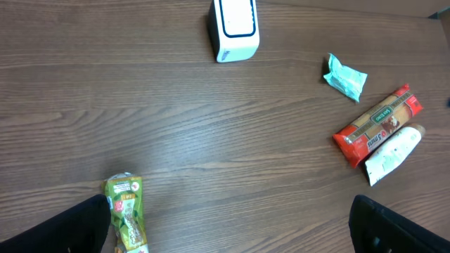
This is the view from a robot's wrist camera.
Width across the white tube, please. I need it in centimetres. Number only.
6.3

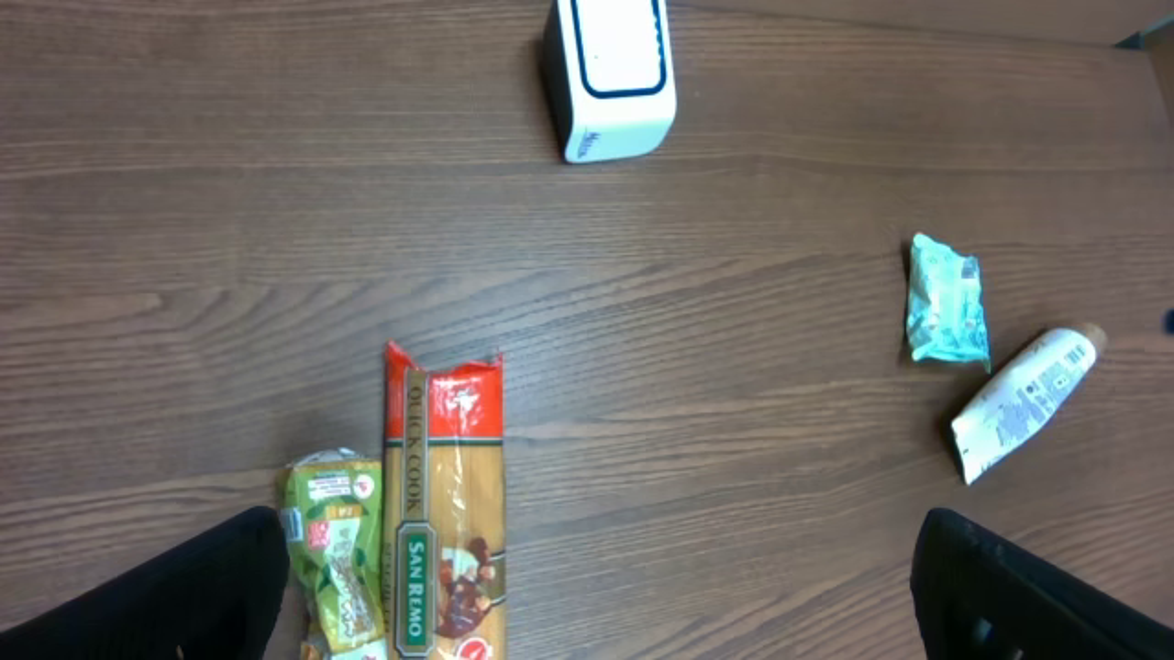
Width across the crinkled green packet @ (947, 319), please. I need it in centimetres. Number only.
7.2

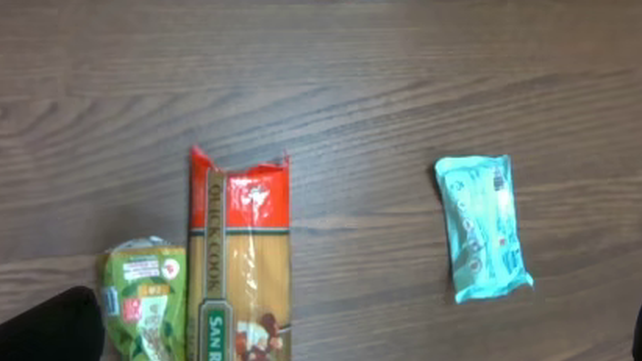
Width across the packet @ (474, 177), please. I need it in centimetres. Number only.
6.7

